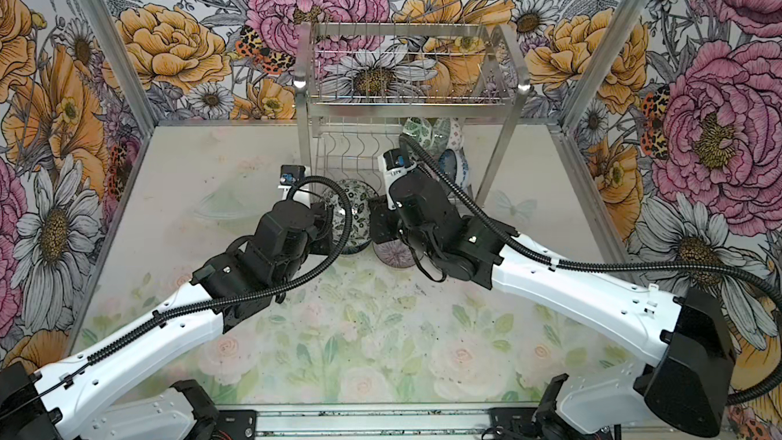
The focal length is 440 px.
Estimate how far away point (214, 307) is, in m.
0.508
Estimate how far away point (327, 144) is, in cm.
114.4
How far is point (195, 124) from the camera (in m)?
1.254
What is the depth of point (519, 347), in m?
0.854
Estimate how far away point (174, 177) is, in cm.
109.7
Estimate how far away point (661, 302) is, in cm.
44.9
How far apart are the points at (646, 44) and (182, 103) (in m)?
1.145
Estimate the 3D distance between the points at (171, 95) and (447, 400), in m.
0.977
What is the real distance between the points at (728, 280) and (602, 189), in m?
0.389
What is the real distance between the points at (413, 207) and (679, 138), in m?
0.662
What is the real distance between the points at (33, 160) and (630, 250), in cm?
127.5
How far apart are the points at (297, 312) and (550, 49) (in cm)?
87.7
